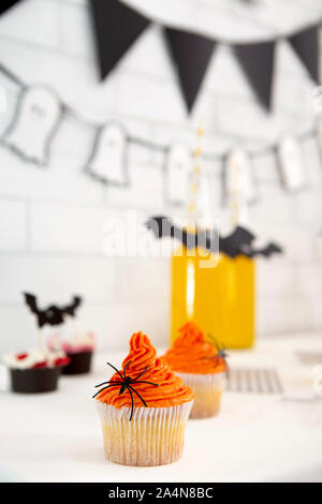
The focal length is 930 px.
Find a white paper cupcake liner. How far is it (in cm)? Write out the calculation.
Location: (144, 433)
Edges: (103, 434), (184, 432)
Apparent size = sqrt((184 - 103)^2 + (434 - 432)^2) = 81 px
True size ≈ 5.6 cm
Distance = focal length * true size / apparent size = 930 * 5.6 / 81 = 64.3 cm
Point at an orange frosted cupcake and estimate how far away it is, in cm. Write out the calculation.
Location: (144, 409)
Edges: (141, 332), (144, 464)
Apparent size = sqrt((144 - 141)^2 + (464 - 332)^2) = 132 px
True size ≈ 9.2 cm
Distance = focal length * true size / apparent size = 930 * 9.2 / 132 = 64.8 cm
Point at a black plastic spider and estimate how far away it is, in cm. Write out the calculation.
Location: (126, 385)
Edges: (99, 383), (158, 386)
Apparent size = sqrt((158 - 99)^2 + (386 - 383)^2) = 59 px
True size ≈ 4.2 cm
Distance = focal length * true size / apparent size = 930 * 4.2 / 59 = 66.2 cm
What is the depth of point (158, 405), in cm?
64.9
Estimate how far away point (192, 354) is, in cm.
78.5
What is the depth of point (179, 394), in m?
0.668
